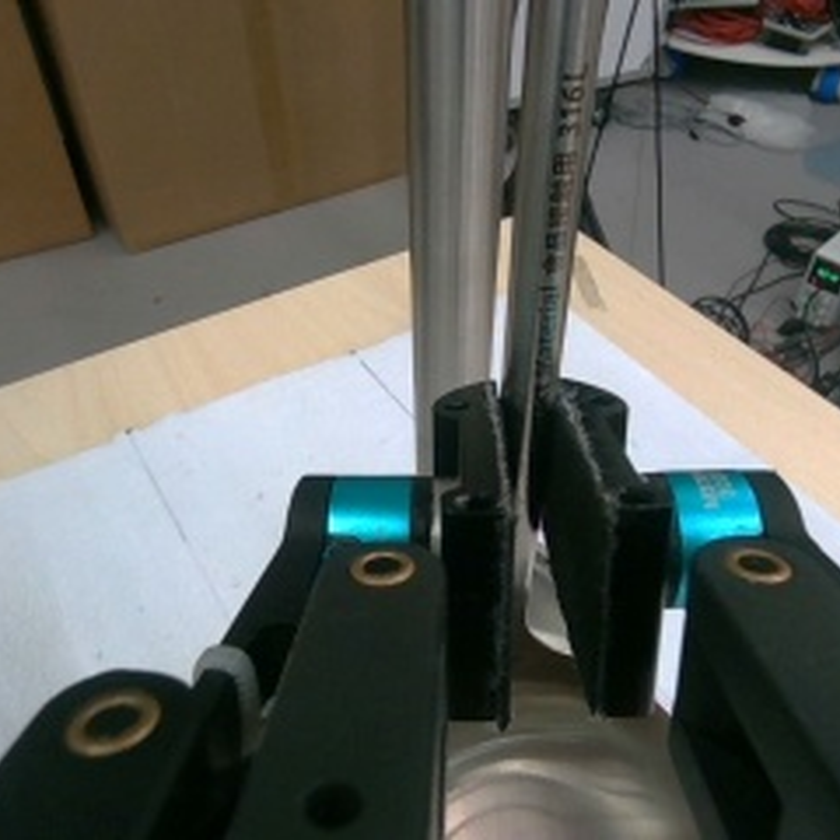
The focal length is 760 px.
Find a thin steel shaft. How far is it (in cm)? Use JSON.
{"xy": [442, 211], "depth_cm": 17.1}
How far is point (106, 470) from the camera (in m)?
0.364
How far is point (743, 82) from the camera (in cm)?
243.9
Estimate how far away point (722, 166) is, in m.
2.037
